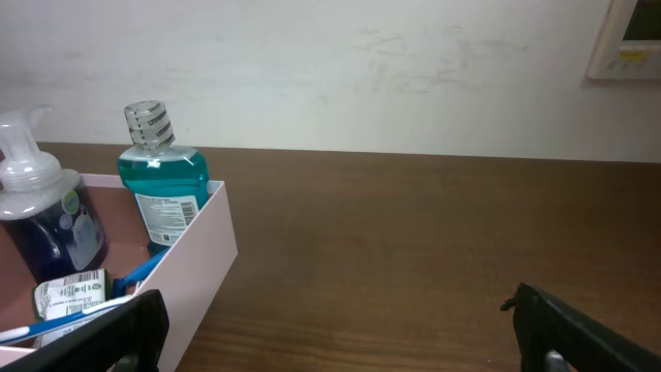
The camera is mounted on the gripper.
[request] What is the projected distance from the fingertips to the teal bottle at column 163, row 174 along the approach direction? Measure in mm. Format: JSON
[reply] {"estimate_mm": 187}
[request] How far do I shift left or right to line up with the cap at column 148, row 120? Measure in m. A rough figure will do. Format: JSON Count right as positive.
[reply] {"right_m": -0.14}
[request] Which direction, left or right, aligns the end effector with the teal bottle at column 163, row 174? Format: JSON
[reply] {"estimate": "left"}
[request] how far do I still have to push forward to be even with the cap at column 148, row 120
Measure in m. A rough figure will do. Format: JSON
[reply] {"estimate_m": 0.19}
